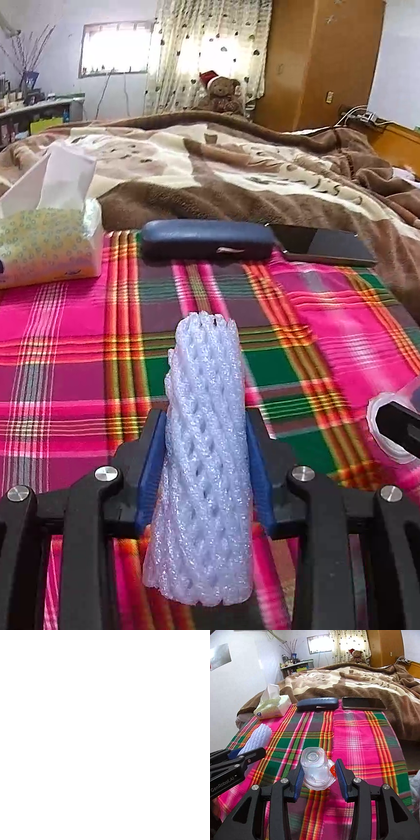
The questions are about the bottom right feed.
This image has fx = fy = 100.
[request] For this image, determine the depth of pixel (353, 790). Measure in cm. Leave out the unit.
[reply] 6.5
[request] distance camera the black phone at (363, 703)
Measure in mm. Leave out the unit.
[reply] 296
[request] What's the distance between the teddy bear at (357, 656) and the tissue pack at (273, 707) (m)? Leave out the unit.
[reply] 2.405
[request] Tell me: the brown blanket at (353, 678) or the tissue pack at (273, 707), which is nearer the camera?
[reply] tissue pack
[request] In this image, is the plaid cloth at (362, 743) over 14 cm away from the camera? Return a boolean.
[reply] true
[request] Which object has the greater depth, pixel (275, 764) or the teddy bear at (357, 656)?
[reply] teddy bear at (357, 656)
